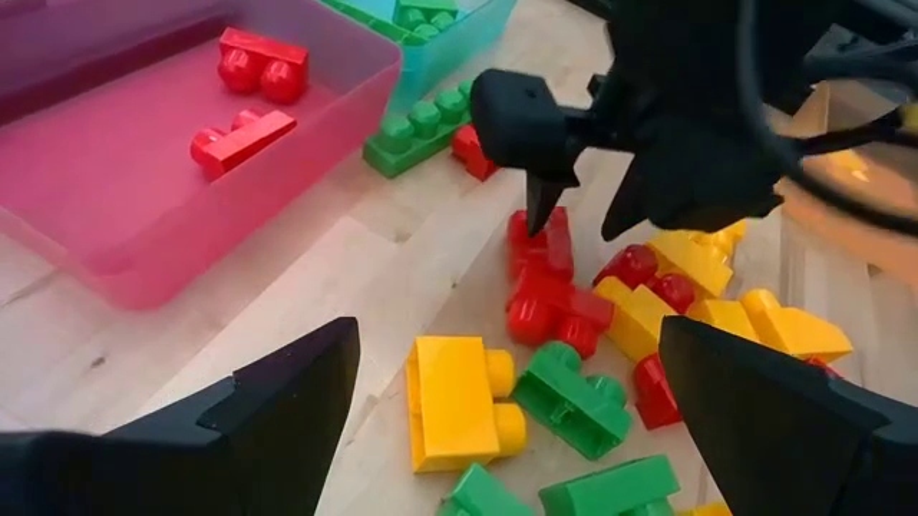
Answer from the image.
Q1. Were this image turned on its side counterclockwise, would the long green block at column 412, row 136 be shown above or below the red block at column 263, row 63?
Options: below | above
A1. above

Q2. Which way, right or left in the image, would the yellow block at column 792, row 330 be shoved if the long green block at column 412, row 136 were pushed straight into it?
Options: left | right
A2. right

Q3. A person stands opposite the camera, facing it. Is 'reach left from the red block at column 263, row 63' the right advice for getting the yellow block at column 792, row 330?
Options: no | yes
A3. yes

